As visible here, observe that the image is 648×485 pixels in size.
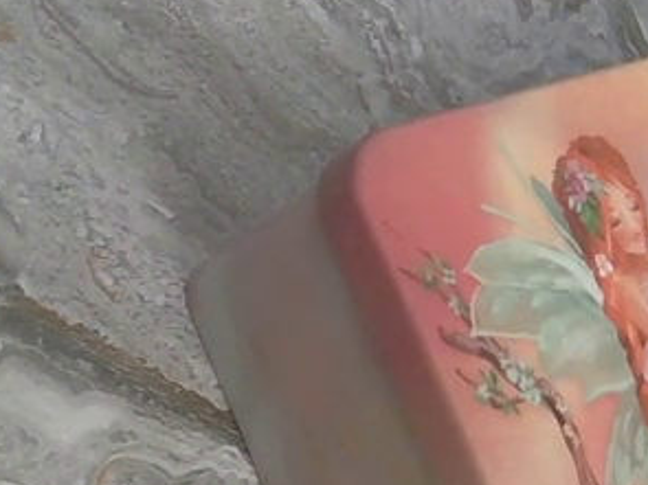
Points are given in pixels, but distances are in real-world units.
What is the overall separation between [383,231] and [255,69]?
0.12 m

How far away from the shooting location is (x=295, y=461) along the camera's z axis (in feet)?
0.73

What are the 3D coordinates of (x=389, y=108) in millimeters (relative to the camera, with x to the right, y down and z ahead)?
(22, -46, 320)

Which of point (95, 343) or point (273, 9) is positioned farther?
point (273, 9)

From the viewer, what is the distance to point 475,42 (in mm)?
359

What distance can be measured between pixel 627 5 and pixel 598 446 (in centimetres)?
28.9

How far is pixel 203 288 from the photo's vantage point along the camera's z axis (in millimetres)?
241

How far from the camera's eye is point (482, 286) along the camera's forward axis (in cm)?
19.1

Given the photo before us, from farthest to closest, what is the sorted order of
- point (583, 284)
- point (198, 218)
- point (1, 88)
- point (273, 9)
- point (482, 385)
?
point (273, 9)
point (198, 218)
point (1, 88)
point (583, 284)
point (482, 385)

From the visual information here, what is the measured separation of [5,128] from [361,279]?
4.41 inches

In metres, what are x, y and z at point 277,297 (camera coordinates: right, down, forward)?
(-0.012, 0.014, 0.213)

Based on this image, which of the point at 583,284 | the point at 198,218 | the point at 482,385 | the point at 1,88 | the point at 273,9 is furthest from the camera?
the point at 273,9

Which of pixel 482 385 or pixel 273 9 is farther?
pixel 273 9

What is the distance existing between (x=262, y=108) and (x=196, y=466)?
11.9 centimetres

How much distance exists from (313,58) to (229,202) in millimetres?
69

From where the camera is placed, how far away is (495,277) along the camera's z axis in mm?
194

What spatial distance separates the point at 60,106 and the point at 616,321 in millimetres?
157

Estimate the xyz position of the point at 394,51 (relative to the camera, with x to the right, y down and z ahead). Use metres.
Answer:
(0.024, -0.068, 0.331)

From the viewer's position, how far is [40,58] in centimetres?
24.6

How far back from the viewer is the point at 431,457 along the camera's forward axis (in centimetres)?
18.3

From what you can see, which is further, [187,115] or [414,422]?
[187,115]

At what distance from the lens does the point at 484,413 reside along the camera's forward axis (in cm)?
18.0

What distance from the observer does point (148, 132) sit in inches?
10.17
